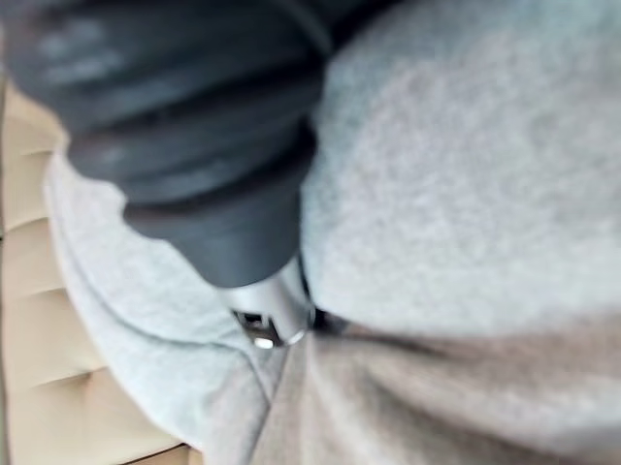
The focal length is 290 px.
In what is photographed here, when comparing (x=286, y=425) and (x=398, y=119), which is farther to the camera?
(x=286, y=425)

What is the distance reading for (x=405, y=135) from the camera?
6.5 cm

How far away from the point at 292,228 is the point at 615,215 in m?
0.085

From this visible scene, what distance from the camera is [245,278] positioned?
0.071m

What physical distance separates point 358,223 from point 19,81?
72mm

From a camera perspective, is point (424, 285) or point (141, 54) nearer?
point (141, 54)

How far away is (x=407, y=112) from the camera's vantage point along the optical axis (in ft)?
0.207

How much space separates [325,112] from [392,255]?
0.125 feet

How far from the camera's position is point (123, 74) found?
4.6 cm

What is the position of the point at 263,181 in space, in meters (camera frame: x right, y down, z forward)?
(-0.008, -0.013, 0.060)

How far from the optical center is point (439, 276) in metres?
0.081

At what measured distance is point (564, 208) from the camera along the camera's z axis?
0.079 metres

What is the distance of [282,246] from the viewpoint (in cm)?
7.2

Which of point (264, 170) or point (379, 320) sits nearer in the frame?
point (264, 170)

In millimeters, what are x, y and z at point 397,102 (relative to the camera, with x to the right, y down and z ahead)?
(21, -31, 63)

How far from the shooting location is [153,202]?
6.0cm
